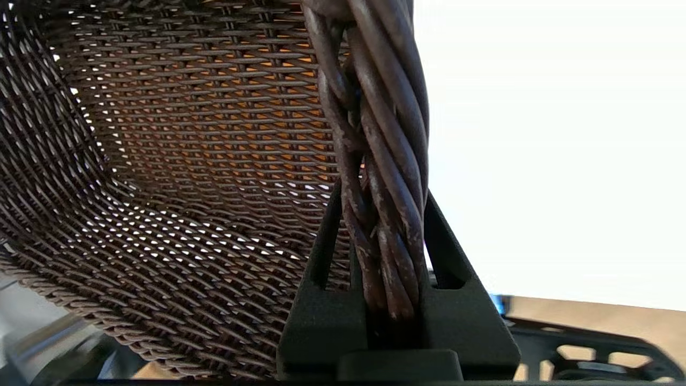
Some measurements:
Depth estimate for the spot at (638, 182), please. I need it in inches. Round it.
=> about 12 in
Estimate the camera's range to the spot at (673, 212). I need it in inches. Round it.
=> about 12 in
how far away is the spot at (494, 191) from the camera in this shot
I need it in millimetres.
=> about 356 mm
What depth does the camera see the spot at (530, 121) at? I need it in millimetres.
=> about 326 mm
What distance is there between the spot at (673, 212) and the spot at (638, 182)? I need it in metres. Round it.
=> about 0.04 m
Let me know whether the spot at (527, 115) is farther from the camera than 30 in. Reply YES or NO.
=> NO
